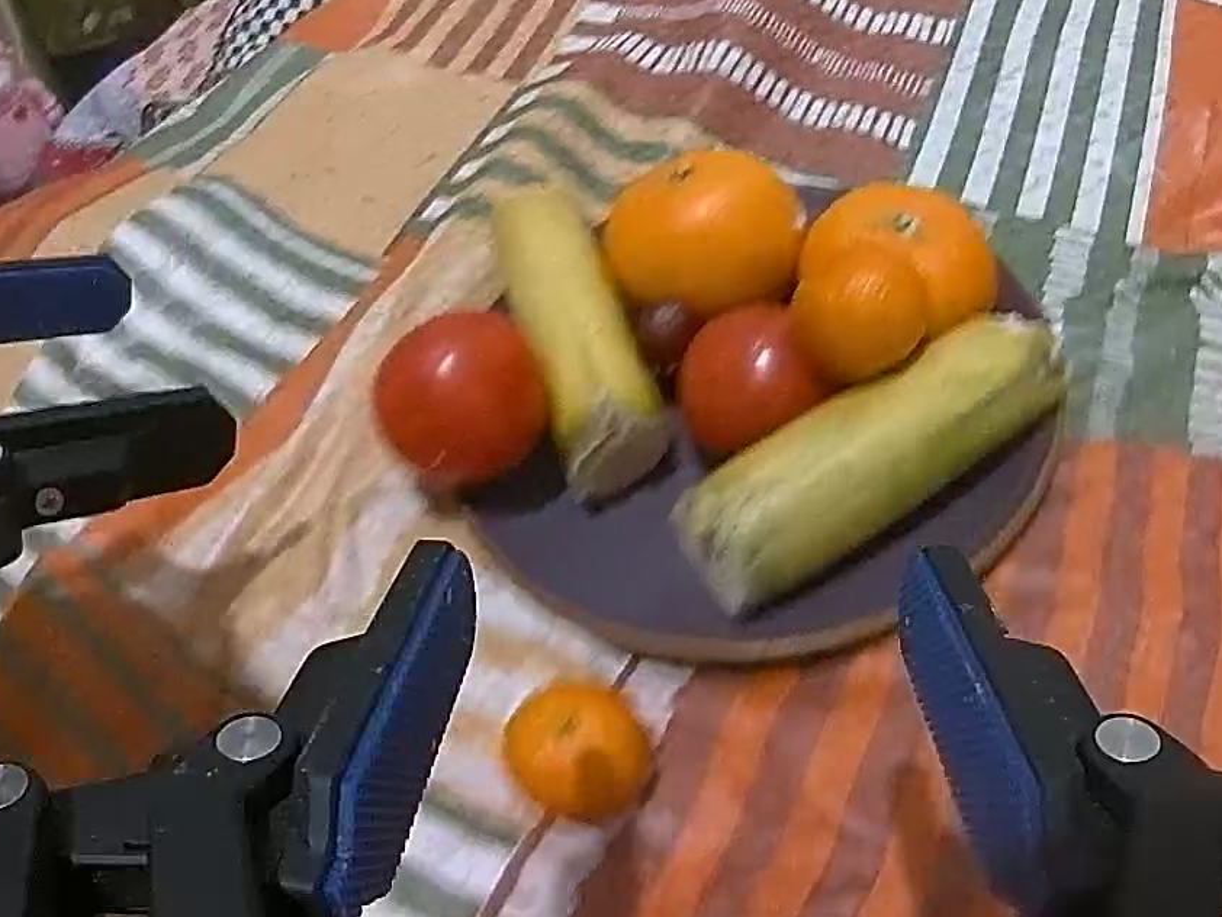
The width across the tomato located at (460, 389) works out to 1.8 inches.
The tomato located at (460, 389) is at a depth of 9.1 inches.
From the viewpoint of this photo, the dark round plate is 9.6 inches away.
